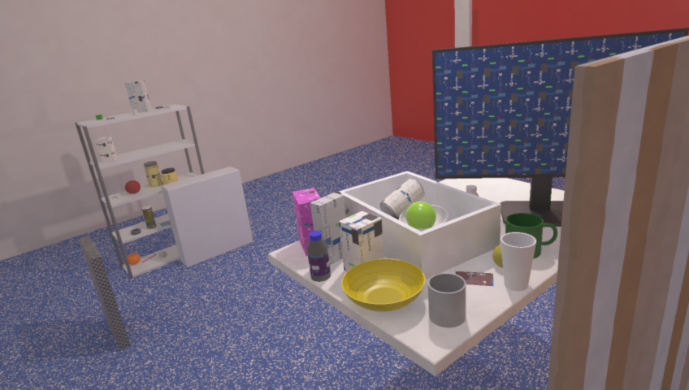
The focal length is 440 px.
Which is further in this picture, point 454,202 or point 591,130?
point 454,202

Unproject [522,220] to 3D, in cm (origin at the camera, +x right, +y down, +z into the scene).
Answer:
(45.6, 6.6, 113.7)

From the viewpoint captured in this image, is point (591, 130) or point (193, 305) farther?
point (193, 305)

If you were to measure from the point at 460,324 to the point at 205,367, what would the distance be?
129.7cm

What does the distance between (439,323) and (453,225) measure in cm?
25.7

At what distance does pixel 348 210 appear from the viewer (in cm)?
125.1

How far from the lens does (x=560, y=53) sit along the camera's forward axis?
114.0cm

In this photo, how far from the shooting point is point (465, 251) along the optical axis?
1.09 meters

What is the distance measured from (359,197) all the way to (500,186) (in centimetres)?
54.3

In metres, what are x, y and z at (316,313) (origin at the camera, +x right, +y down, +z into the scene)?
(-0.131, 0.554, 2.076)

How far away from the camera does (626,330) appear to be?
2.264 feet

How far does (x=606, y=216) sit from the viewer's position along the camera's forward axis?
53.3 cm

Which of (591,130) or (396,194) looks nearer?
(591,130)

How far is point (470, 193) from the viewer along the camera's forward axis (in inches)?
47.21

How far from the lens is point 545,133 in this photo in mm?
1221

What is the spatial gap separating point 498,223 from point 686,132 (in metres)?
0.52

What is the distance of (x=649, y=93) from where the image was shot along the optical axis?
0.53m
